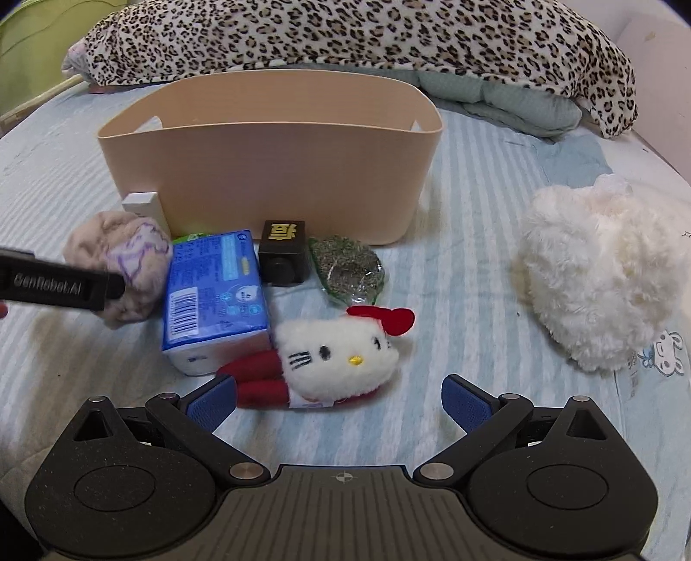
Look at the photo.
The segment joining the purple drawing at column 125, row 263 and the green packet at column 350, row 267 has a length of 159 millimetres.
The segment joining the tan bin at column 267, row 172 and the surface at column 457, row 278 has a length of 176 millimetres.
With the purple drawing at column 125, row 263 set to zero depth, the leopard-print blanket at column 345, row 38 sits at 295 millimetres.
The segment joining the surface at column 141, row 73 and the small black box at column 283, row 252 has a length of 807 millimetres.
Relative to the camera, the fluffy white plush at column 605, row 276 sits at a depth of 180 millimetres.
The vector from the red bow at column 397, row 321 to the surface at column 617, row 372 has a length of 239 millimetres.
